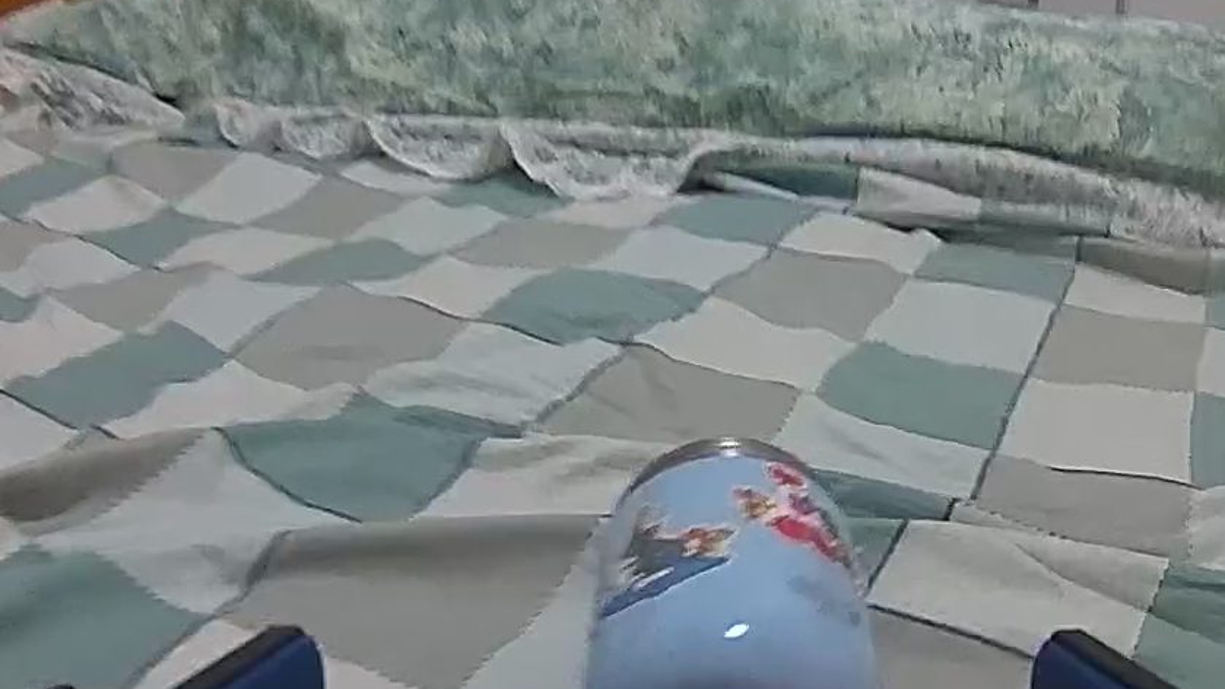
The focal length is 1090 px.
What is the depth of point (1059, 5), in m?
1.814
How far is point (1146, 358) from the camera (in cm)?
60.3
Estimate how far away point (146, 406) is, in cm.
49.4
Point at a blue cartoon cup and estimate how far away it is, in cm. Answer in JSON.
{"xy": [730, 688], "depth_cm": 24.9}
